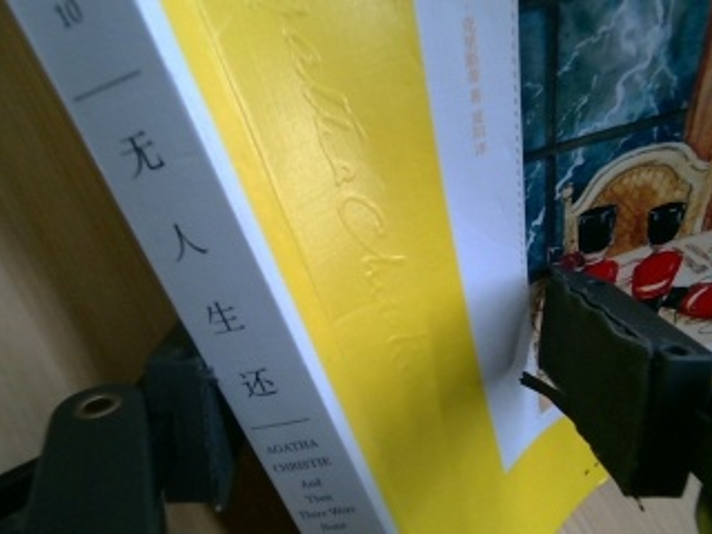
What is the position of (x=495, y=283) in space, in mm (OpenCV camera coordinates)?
(27, 3, 93)

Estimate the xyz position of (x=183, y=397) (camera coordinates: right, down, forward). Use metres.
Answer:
(-0.023, 0.018, 0.066)

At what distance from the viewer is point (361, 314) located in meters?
0.09

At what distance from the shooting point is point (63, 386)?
0.09 m

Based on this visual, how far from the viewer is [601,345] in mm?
79

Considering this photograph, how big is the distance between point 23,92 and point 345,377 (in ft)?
0.34

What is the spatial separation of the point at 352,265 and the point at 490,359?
0.126ft

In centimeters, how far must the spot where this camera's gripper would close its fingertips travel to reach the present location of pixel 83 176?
8.1

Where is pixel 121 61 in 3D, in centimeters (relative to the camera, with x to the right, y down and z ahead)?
(-2.5, -2.2, 5.2)

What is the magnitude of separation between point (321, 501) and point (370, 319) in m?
0.04

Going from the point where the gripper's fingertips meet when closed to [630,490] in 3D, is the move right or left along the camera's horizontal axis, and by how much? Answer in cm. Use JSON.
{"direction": "right", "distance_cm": 3.2}

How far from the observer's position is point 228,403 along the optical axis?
0.244 ft

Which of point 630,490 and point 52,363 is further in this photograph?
point 52,363

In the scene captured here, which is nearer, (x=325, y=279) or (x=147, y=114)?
(x=147, y=114)

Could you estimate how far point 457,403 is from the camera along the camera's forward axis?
9.5 centimetres

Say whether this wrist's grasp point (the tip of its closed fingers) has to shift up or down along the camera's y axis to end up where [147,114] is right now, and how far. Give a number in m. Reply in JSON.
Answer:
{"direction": "up", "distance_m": 0.024}

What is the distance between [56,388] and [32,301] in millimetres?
18

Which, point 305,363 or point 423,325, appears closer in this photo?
point 305,363

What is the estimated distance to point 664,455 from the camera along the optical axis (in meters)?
0.07

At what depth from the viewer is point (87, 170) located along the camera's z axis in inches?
4.70

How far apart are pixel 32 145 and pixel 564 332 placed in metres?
0.12

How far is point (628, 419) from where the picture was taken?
2.83 inches

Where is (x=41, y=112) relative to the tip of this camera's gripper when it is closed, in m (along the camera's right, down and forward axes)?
(-0.086, -0.044, 0.005)

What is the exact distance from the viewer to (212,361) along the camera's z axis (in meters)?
0.07

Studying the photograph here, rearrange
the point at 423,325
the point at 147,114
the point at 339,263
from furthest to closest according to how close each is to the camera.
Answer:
1. the point at 423,325
2. the point at 339,263
3. the point at 147,114

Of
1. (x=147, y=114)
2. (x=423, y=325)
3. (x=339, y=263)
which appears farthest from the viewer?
(x=423, y=325)
